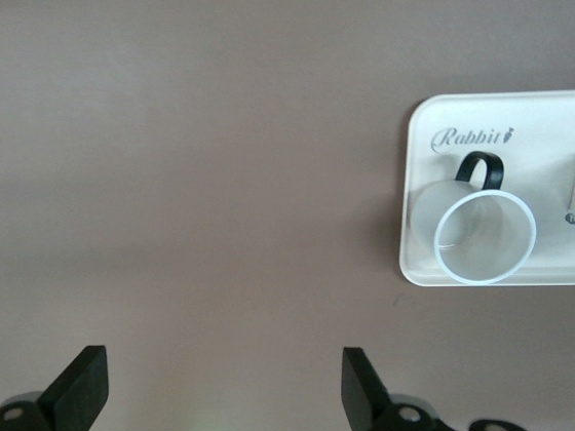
**Question:** Which direction, right or left, do you sweep the cup to get it farther from the gripper, as the camera sees it?
**Answer:** right

**Question:** Moving sideways at a steady speed, the cup would exit the picture quickest by heading which way, left or right?
**Answer:** right

